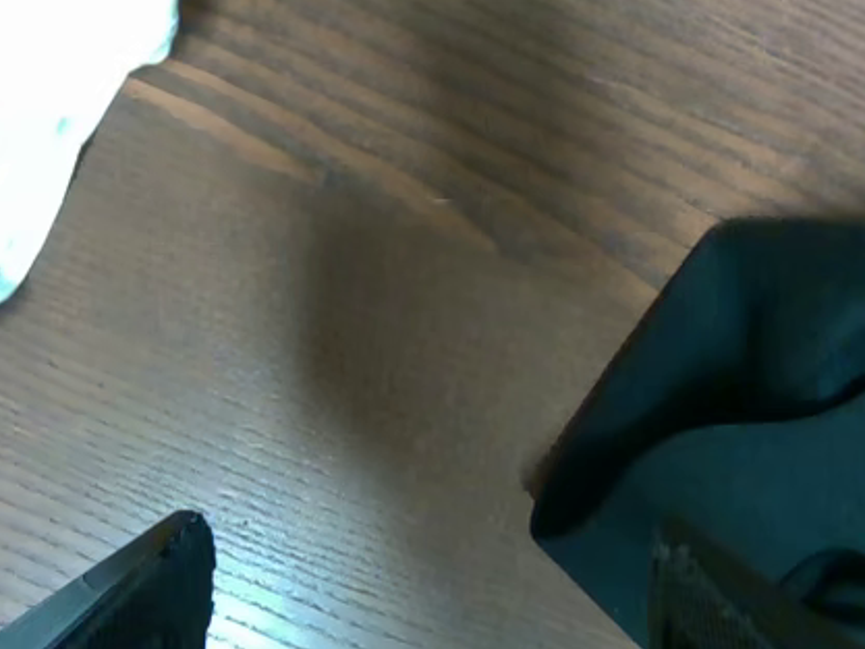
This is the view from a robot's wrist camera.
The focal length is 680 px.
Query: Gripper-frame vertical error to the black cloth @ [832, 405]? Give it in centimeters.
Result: The TCP, moving up or down in the gripper's frame to center on the black cloth @ [832, 405], needs to go 4.8 centimeters down.
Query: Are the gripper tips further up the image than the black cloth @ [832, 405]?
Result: No.
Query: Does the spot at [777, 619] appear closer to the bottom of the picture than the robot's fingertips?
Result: Yes.
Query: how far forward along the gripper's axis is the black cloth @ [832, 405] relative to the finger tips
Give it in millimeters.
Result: Ignoring sideways offset, the black cloth @ [832, 405] is ahead of the fingertips along the gripper's axis by 106 millimeters.
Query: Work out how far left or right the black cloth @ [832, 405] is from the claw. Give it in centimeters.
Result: The off-center distance of the black cloth @ [832, 405] from the gripper centerline is 13.1 centimeters right.
